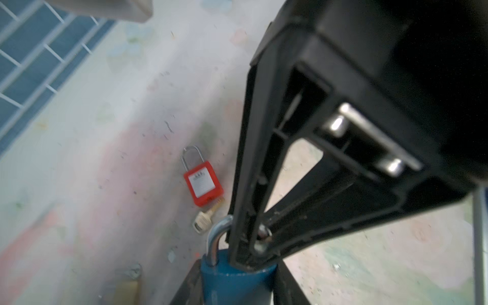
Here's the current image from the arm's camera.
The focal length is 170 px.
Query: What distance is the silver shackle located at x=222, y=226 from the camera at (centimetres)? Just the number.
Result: 7.9
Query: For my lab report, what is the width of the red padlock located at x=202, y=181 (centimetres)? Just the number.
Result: 3.9
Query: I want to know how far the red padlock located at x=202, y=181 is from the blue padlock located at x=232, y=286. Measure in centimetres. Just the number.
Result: 15.7
